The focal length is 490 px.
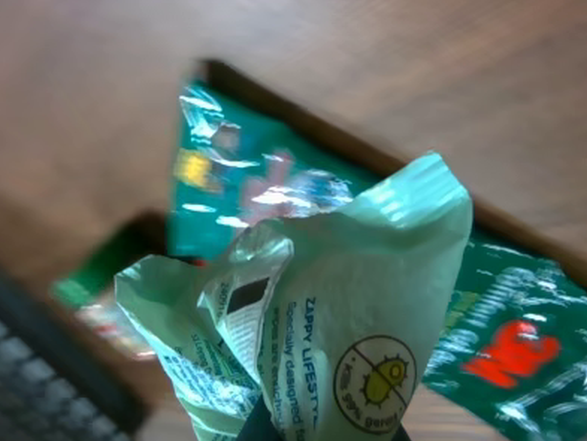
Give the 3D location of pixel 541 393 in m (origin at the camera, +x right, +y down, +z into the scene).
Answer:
(0.150, 0.105, 0.278)

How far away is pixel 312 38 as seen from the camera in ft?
0.684

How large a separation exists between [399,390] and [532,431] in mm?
305

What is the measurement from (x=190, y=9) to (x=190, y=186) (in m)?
0.092

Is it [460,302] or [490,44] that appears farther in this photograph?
[460,302]

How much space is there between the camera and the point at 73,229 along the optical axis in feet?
1.316

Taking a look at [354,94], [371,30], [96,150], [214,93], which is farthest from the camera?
[96,150]

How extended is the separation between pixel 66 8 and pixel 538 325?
0.972ft

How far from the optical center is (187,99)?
0.248 m

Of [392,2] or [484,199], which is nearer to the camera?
[392,2]

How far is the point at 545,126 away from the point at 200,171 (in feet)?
0.558

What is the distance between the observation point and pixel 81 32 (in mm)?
265

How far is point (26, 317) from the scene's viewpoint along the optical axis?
56.6 centimetres

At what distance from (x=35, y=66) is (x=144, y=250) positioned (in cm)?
13.9

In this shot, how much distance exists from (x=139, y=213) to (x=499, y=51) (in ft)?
0.839

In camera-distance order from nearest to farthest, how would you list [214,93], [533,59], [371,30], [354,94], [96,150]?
[533,59]
[371,30]
[354,94]
[214,93]
[96,150]

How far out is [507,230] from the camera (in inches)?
8.79

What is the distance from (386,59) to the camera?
19.9cm

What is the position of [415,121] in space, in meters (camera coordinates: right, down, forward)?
(0.054, -0.043, 0.210)

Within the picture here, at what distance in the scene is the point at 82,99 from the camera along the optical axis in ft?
0.976

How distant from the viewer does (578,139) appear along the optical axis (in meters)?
0.183

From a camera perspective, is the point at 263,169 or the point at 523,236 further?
the point at 263,169

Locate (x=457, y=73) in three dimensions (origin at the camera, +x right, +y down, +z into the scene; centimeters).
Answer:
(6.5, -5.8, 19.0)
